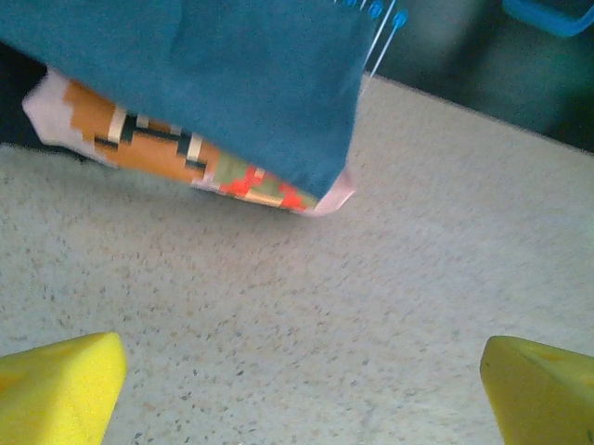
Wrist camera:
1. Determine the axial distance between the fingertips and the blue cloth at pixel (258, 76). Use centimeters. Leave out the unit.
19.0
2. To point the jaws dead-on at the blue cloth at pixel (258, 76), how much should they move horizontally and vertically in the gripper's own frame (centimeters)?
3.0 to the left / 5.0 up
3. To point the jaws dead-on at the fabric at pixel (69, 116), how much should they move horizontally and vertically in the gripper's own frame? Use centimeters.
13.9 to the left / 3.2 up
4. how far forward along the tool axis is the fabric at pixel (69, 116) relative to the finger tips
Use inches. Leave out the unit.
5.8
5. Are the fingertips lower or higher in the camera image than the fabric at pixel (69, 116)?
lower
